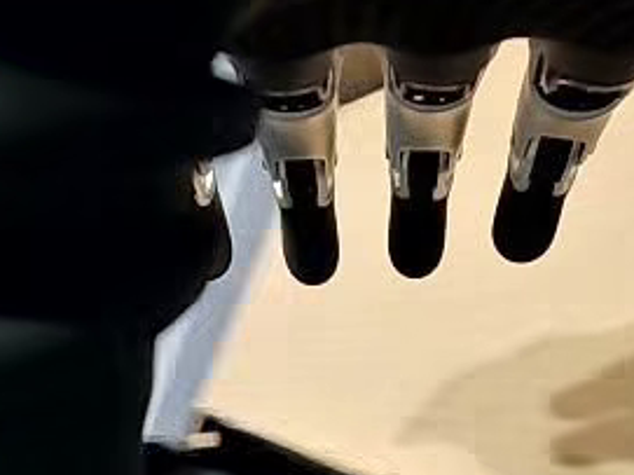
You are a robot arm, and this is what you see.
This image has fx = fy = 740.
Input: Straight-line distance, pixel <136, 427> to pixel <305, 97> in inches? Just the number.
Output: 3.2
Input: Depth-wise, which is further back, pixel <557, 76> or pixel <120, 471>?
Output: pixel <557, 76>
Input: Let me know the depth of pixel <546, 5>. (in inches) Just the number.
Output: 3.3
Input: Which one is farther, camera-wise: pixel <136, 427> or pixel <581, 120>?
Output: pixel <581, 120>
